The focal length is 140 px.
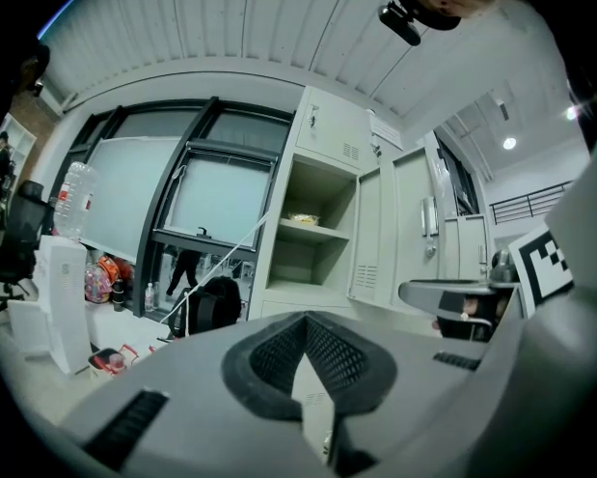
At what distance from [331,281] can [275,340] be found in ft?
1.691

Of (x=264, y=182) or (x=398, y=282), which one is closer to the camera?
(x=398, y=282)

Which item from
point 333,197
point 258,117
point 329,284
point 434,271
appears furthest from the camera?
point 258,117

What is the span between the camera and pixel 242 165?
3.750ft

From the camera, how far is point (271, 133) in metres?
1.330

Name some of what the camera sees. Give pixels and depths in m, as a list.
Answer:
- packet [305, 218]: 0.486 m

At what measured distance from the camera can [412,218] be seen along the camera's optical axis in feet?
0.928

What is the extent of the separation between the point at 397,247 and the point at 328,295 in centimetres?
22.7

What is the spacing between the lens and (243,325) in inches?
3.31

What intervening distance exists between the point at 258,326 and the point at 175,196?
137.2cm

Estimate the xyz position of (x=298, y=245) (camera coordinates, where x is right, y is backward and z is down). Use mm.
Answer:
(0, -808, 38)

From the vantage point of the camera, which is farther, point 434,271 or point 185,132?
point 185,132

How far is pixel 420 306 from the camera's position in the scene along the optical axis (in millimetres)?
118

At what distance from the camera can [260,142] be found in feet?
4.236

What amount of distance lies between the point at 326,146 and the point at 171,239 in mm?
1168

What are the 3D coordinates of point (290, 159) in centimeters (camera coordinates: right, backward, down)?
(-2.5, -42.1, -24.6)

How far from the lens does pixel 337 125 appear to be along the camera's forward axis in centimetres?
49.6

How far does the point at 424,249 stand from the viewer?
0.240m
